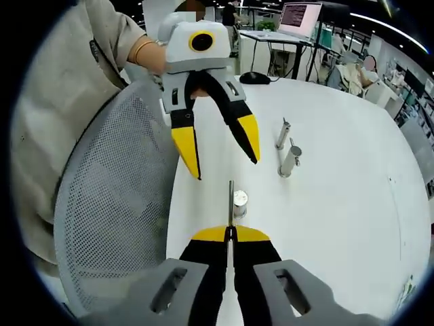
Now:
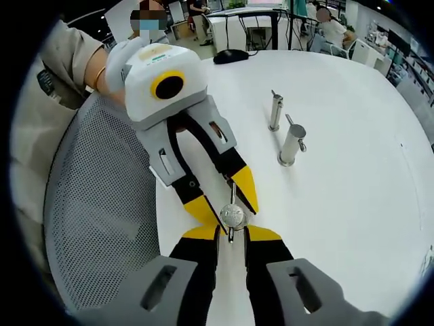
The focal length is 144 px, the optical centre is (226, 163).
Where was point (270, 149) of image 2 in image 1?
[273, 163]
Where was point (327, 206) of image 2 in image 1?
[311, 215]
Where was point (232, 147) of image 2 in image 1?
moved
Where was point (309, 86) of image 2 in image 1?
[316, 118]
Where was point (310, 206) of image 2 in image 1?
[297, 212]
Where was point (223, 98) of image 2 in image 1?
hidden
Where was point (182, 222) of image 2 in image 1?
[191, 205]
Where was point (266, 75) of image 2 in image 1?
[281, 101]
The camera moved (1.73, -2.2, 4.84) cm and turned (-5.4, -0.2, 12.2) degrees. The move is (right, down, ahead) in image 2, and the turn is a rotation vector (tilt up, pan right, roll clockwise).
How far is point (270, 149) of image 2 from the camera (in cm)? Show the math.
Match in image 1: (273, 163)
Lens distortion: small
Without the rotation = (273, 163) rotated by (5.4, 0.2, -12.2) degrees = (271, 139)
Parallax in y = 139 - 149 = -10 px
Pixels from centre = 139 - 163 = -24 px
Depth = (focal length * move down - pixels from centre * move ahead) / parallax = (144 * (-2.2) - (-24) * 4.84) / (-10) = (-316.8 - (-116.16)) / (-10) = -200.64 / (-10) = 20.1 cm
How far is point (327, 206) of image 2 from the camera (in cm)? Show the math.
Match in image 1: (311, 215)
Lens distortion: too large to triangulate
Depth by eye ~ 15.2 cm
